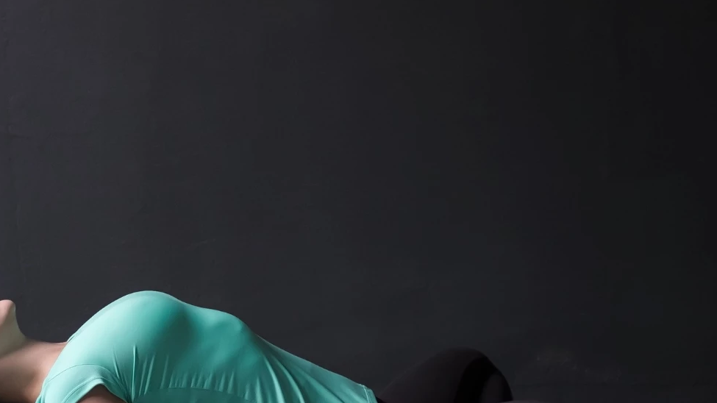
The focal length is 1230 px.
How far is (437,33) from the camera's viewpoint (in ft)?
13.3

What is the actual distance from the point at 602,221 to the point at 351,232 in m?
0.81

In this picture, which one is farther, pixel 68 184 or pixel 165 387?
pixel 68 184

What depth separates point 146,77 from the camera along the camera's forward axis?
3.98 metres

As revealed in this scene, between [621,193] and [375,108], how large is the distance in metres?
0.83

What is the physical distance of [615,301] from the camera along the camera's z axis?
4.08 metres

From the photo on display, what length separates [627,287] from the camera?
4.09 meters

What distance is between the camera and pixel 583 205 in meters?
4.08

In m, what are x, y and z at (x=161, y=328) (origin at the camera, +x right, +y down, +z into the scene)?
(-0.40, 0.26, 2.50)

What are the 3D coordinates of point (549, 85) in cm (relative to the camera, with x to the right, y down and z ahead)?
(61, -37, 407)

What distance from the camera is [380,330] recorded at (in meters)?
4.04

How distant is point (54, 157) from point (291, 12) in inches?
35.8

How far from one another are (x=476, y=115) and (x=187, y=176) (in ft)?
3.13

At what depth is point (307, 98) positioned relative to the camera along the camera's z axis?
4.02 metres

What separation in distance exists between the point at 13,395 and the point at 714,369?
2.41m

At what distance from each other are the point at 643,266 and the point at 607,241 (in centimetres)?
14

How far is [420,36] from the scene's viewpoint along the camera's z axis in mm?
4046

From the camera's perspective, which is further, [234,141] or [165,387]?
[234,141]

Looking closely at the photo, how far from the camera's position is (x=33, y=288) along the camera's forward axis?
3960mm

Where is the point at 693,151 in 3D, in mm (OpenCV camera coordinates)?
(1070, -159, 4103)

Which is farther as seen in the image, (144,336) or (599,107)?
(599,107)
